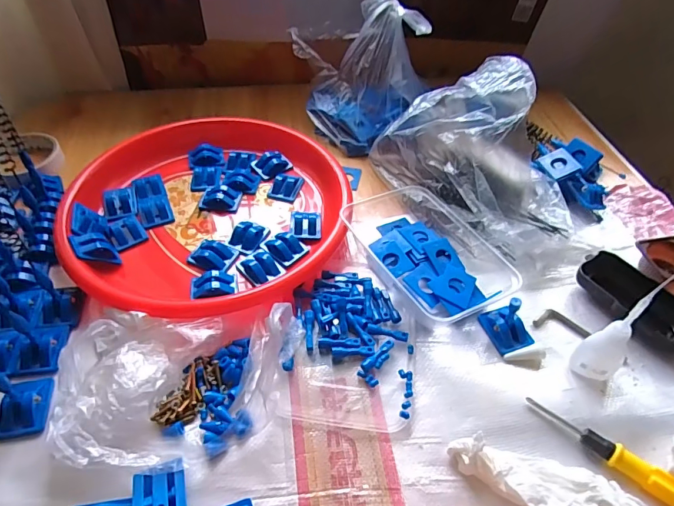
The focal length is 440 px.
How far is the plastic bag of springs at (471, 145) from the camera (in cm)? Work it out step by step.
Edge pixels: (486, 59), (537, 255)
Actual size ≈ 22.3 cm
Size in the image = √((537 − 486)² + (255 − 59)²) = 203 px
Distance from the camera = focal length × actual size ÷ size in the image = 440 × 22.3 ÷ 203 = 48.3 cm
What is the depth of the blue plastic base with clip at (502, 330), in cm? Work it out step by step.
Edge pixels: (498, 308), (519, 349)
Actual size ≈ 4.1 cm
Size in the image = √((519 − 498)² + (349 − 308)²) = 46 px
Distance from the camera = focal length × actual size ÷ size in the image = 440 × 4.1 ÷ 46 = 39.2 cm
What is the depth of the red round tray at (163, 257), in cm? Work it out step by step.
Edge pixels: (53, 236), (351, 200)
Actual size ≈ 32.7 cm
Size in the image = √((351 − 53)² + (236 − 200)²) = 300 px
Distance from the camera = focal length × actual size ÷ size in the image = 440 × 32.7 ÷ 300 = 48.0 cm
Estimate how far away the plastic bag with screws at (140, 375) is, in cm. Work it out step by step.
Edge pixels: (53, 392), (280, 386)
Actual size ≈ 17.6 cm
Size in the image = √((280 − 53)² + (392 − 386)²) = 227 px
Distance from the camera = focal length × actual size ÷ size in the image = 440 × 17.6 ÷ 227 = 34.1 cm
